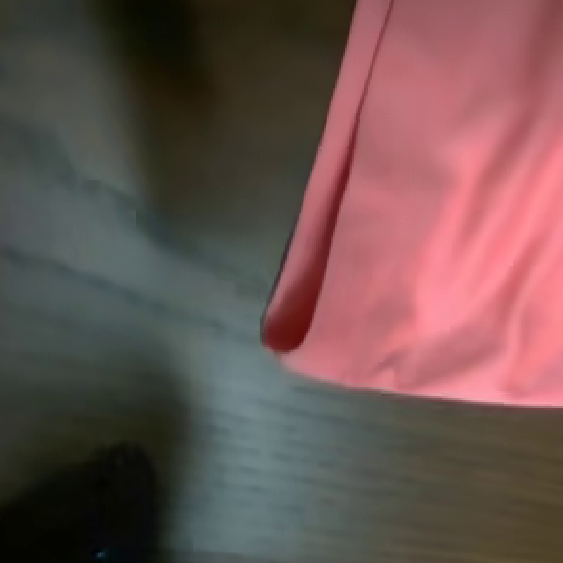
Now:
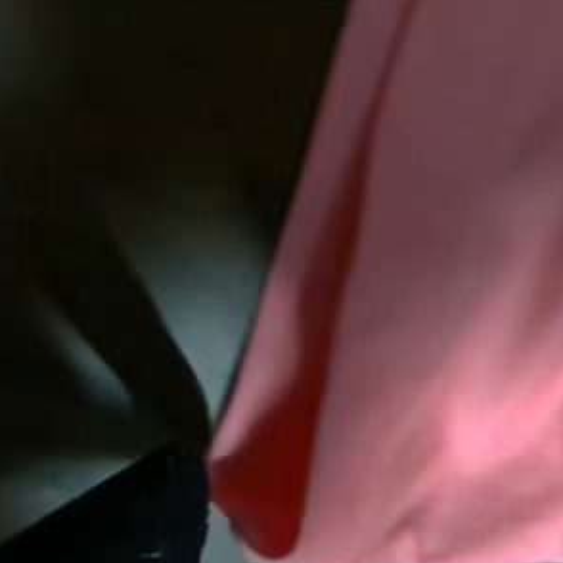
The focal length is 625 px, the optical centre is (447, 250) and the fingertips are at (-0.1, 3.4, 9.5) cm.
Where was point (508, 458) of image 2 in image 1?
[457, 326]
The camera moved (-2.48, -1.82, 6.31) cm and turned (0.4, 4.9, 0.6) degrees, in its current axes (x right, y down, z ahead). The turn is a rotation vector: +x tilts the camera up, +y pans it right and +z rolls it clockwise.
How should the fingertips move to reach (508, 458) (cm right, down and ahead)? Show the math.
Match in image 1: (457, 326)
Lens distortion: small
Without the rotation = (457, 326) rotated by (-0.4, -4.9, -0.6) degrees = (404, 331)
Disparity in y = 331 - 458 = -127 px
Pixels from centre = 331 - 250 = 81 px
Depth = (focal length × move down - pixels from centre × move ahead) / disparity = (625 × (-1.82) - 81 × 6.31) / (-127) = (-1137.5 - 511.11) / (-127) = -1648.61 / (-127) = 13.0 cm
Right of the camera = (x - centre x) × depth / focal length = (508 - 447) × 13.0 / 625 = 1.3 cm
Down from the camera = (y - centre y) × depth / focal length = (458 - 250) × 13.0 / 625 = 4.3 cm
Offset = (right, down, depth) - fingertips = (1.3, 4.3, 13.0) - (-0.1, 3.4, 9.5) = (1.4, 0.9, 3.5) cm
Would closing now pinch that exact spot? no
